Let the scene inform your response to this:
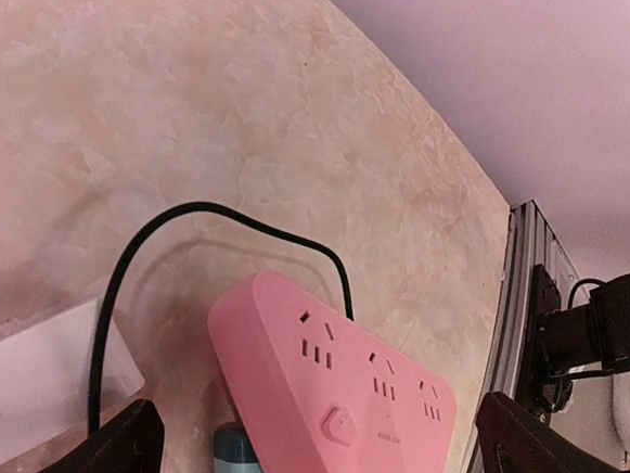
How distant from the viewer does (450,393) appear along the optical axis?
206mm

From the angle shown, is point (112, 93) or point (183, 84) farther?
point (183, 84)

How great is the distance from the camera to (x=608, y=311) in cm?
27.5

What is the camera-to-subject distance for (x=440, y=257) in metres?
0.299

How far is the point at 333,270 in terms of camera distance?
228 mm

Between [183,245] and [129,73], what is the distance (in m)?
0.107

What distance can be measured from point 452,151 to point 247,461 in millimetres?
353

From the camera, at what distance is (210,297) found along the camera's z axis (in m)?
0.177

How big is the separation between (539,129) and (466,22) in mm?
159

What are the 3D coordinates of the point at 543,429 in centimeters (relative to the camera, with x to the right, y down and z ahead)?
(5.1, 4.3, 6.8)

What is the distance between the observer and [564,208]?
0.465m

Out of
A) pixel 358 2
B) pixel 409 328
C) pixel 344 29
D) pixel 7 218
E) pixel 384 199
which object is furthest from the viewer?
pixel 358 2

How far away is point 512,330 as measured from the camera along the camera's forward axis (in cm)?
33.7

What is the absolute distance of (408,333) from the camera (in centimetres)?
24.7

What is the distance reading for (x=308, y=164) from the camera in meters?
0.246

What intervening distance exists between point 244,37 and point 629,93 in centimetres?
42.1

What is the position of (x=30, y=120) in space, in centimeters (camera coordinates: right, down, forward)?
(-13.9, -5.6, 14.6)

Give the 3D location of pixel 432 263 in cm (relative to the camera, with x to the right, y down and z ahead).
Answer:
(9.2, 2.1, 29.1)

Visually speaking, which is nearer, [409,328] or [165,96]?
[165,96]

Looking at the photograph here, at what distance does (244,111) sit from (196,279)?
4.45 inches

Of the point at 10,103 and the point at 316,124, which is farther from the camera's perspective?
the point at 316,124

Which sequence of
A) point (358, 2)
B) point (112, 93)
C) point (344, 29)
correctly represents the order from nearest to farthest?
point (112, 93) → point (344, 29) → point (358, 2)

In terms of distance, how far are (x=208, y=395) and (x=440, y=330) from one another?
179 millimetres
